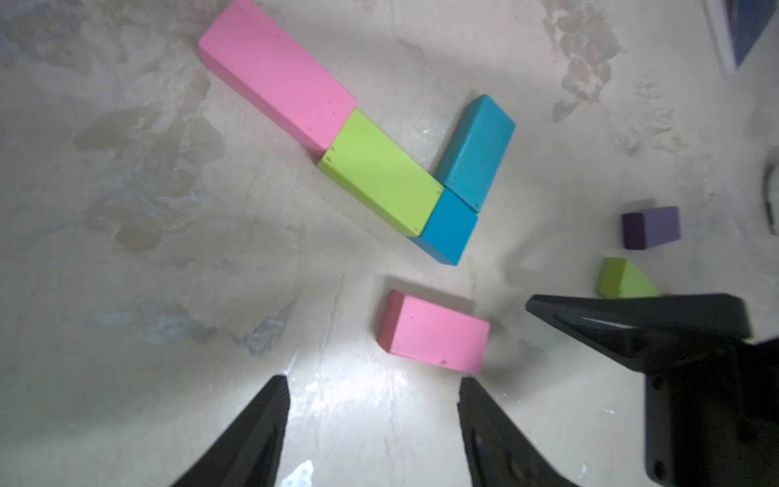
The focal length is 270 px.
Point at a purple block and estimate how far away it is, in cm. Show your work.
Location: (650, 227)
Endpoints: (649, 209), (653, 246)
Size in the image = sqrt((653 - 649)**2 + (246 - 209)**2) = 37 px
True size ~ 2.9 cm
Depth = focal length * true size / size in the image = 270 * 2.9 / 37 = 21.2 cm
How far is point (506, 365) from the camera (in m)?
0.174
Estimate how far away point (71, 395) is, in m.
0.096
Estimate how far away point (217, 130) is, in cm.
11.5
